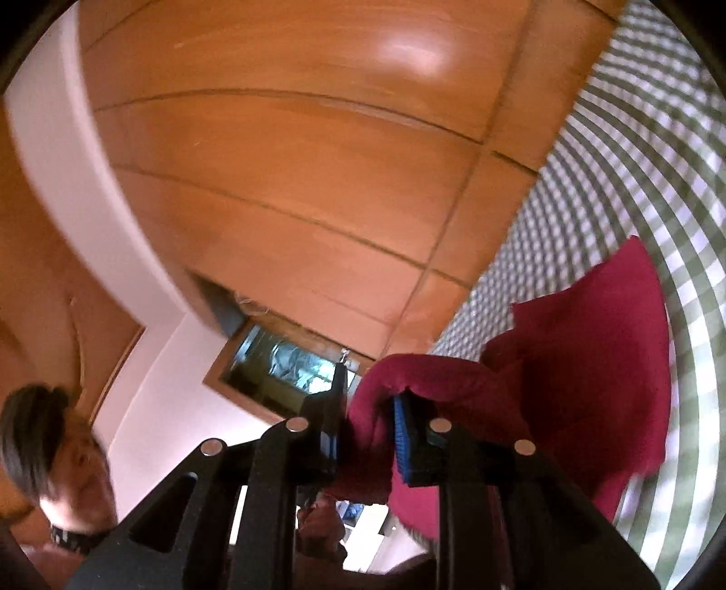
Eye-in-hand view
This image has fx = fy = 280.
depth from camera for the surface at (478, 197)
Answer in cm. Approximately 53.6 centimeters.
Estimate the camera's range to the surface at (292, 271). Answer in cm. 106.4 centimeters.
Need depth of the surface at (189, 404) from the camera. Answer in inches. Estimated at 87.8 inches.
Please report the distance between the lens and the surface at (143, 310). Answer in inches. 77.2 inches from the camera.
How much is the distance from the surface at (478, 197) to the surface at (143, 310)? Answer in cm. Roughly 265.2 centimeters.
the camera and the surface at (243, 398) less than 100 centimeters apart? Nope
